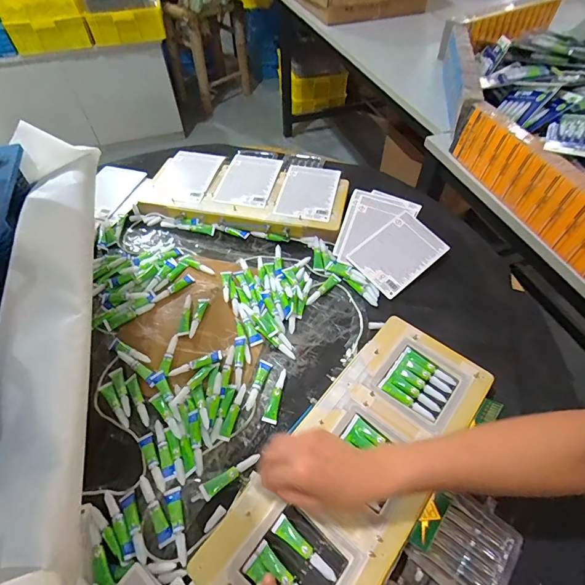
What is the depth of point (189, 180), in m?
0.825
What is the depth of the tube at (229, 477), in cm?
47.8
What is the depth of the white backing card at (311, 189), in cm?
78.1
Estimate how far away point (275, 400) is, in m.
0.543
